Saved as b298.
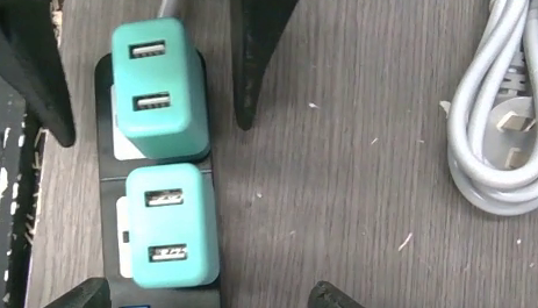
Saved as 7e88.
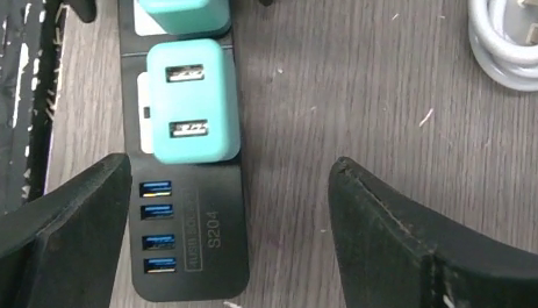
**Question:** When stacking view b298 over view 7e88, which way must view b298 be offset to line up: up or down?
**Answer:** up

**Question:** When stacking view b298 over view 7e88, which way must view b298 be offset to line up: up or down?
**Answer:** up

